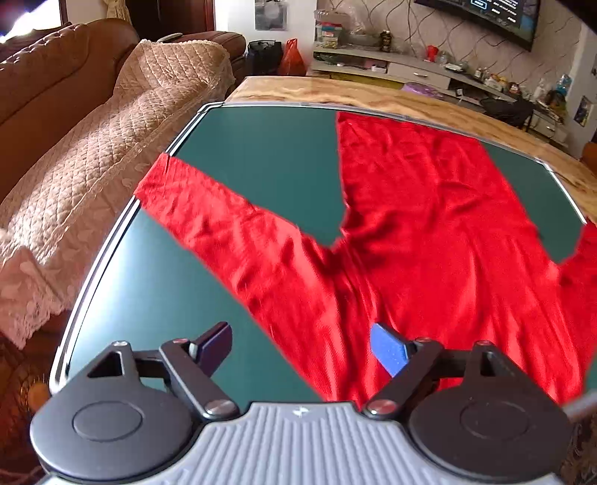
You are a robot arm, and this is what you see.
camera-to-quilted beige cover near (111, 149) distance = 23.9in
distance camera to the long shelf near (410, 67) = 59.3in
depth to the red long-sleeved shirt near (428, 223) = 12.4in
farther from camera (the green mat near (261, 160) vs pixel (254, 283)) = The green mat near (261, 160)
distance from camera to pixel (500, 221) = 13.0in
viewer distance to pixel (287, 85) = 24.8in
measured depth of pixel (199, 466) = 1.6in
